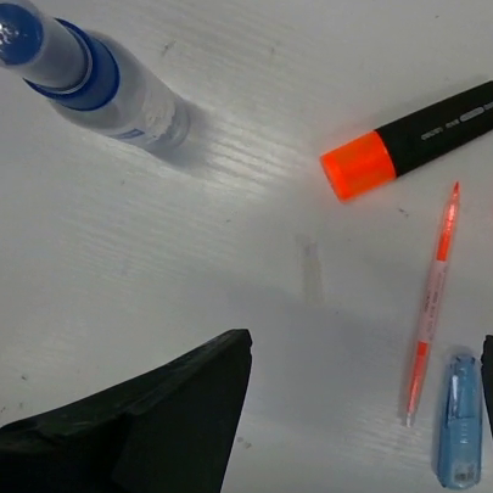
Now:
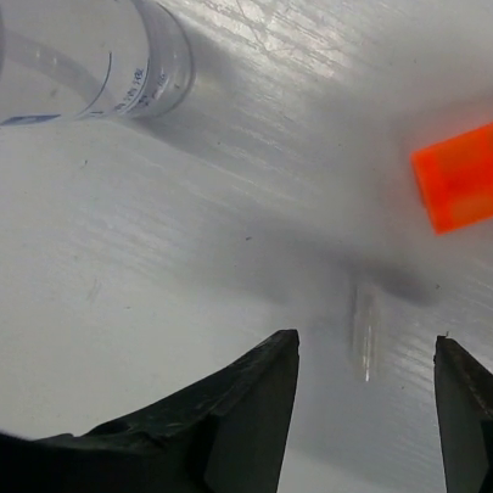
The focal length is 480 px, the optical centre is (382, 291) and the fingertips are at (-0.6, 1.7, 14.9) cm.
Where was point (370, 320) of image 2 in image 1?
[311, 264]
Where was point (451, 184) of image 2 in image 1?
[345, 172]
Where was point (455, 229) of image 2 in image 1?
[352, 199]
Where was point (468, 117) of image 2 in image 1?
[350, 136]
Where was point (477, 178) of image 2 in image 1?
[360, 167]
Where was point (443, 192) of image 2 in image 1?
[342, 178]
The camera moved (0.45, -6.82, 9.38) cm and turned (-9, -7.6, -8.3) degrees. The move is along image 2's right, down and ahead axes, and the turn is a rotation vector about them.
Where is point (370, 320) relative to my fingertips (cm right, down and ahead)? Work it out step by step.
In image 1: (311, 264)
Lens distortion: small
With the camera's turn undone = (311, 264) rotated by (9, 7.6, 8.3) degrees = (384, 182)
Parallax in y = 182 - 320 = -138 px
Pixels from centre = 182 - 291 = -109 px
Depth = (focal length × move down - pixels from centre × move ahead) / parallax = (480 × (-6.82) - (-109) × 9.38) / (-138) = (-3273.6 - (-1022.42)) / (-138) = -2251.18 / (-138) = 16.3 cm
Right of the camera = (x - centre x) × depth / focal length = (370 - 382) × 16.3 / 480 = -0.4 cm
Down from the camera = (y - centre y) × depth / focal length = (320 - 291) × 16.3 / 480 = 1.0 cm
From the fingertips = (right, down, depth) - fingertips = (-0.4, 1.0, 16.3) - (-0.6, 1.7, 14.9) = (0.2, -0.7, 1.4) cm
Between the fingers? maybe
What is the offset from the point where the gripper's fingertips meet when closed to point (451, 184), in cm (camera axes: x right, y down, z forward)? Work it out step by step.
In image 1: (345, 172)
Lens distortion: small
With the camera's turn undone = (345, 172) rotated by (9, 7.6, 8.3) degrees = (433, 88)
Parallax in y = 88 - 184 = -96 px
Pixels from centre = 88 - 291 = -203 px
Depth = (focal length × move down - pixels from centre × move ahead) / parallax = (480 × (-6.82) - (-203) × 9.38) / (-96) = (-3273.6 - (-1904.14)) / (-96) = -1369.46 / (-96) = 14.3 cm
Right of the camera = (x - centre x) × depth / focal length = (451 - 382) × 14.3 / 480 = 2.1 cm
Down from the camera = (y - centre y) × depth / focal length = (184 - 291) × 14.3 / 480 = -3.2 cm
From the fingertips = (right, down, depth) - fingertips = (2.1, -3.2, 14.3) - (-0.6, 1.7, 14.9) = (2.7, -4.9, -0.6) cm
Between the fingers? no
